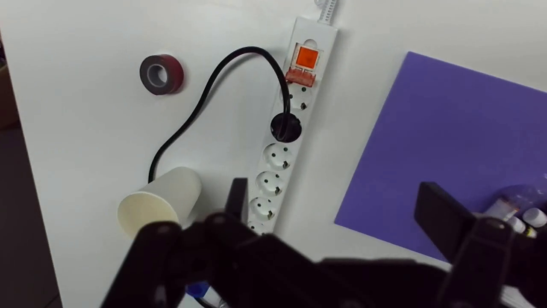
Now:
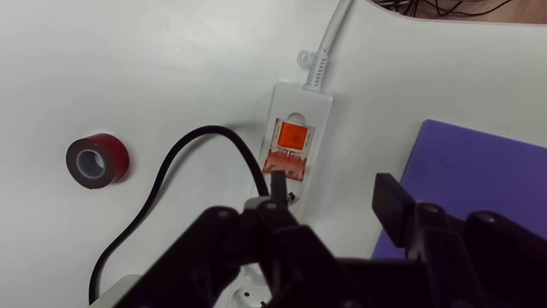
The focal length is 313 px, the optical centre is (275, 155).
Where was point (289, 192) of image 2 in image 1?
[301, 103]
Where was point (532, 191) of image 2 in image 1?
[483, 111]
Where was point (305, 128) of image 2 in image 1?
[316, 51]
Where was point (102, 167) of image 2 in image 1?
[166, 78]
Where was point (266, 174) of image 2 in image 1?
[288, 84]
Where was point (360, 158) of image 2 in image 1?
[357, 81]
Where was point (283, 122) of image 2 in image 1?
[301, 46]
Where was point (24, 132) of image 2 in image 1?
[107, 50]
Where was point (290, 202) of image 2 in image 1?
[302, 107]
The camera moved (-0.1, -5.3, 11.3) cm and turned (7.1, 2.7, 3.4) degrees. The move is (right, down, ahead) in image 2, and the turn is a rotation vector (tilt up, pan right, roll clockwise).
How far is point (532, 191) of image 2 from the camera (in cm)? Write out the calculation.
Same point in image 1: (483, 111)
Lens distortion: small
Without the rotation = (483, 111) rotated by (-7.1, -2.7, -3.4) degrees = (458, 139)
Shift in x = 458 − 532 = -74 px
Pixels from centre = 458 − 275 = 183 px
Depth = (focal length × move right − pixels from centre × move ahead) / shift = (313 × (-0.1) − 183 × 11.3) / (-74) = (-31.3 − 2067.9) / (-74) = -2099.2 / (-74) = 28.4 cm
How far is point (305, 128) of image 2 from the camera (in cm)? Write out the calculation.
Same point in image 1: (316, 51)
Lens distortion: small
Without the rotation = (316, 51) rotated by (-7.1, -2.7, -3.4) degrees = (295, 91)
Shift in y = 91 − 128 = -37 px
Pixels from centre = 91 − 155 = -64 px
Depth = (focal length × move down − pixels from centre × move ahead) / shift = (313 × (-5.3) − (-64) × 11.3) / (-37) = (-1658.9 − (-723.2)) / (-37) = -935.7 / (-37) = 25.3 cm
